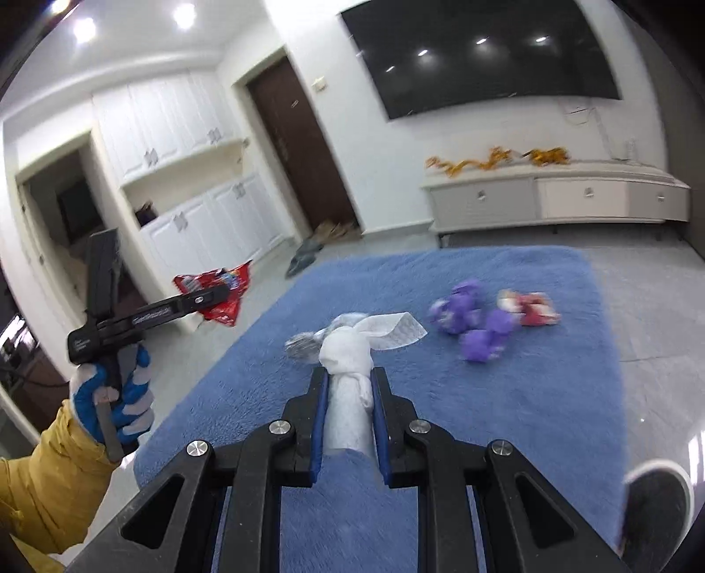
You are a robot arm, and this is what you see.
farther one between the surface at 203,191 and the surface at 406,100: The surface at 203,191.
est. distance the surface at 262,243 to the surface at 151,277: 1.19 m.
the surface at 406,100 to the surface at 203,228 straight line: 1.84 m.
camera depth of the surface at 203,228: 2.02 m.
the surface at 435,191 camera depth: 1.29 m.
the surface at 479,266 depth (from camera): 0.39 m.
